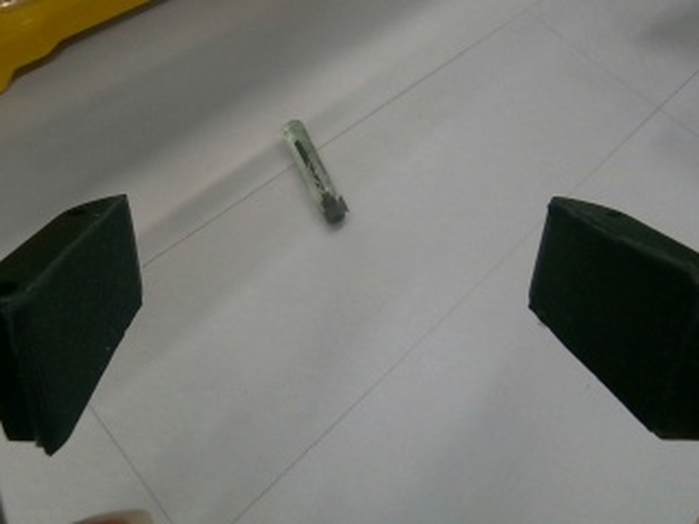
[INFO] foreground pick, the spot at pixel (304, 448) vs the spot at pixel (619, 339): The spot at pixel (619, 339)
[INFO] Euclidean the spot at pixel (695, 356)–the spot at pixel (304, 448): 0.122 m
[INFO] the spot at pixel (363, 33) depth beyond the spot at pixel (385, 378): 0.077 m
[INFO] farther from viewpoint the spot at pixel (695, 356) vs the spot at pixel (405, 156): The spot at pixel (405, 156)
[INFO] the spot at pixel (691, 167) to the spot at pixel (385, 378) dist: 0.203 m
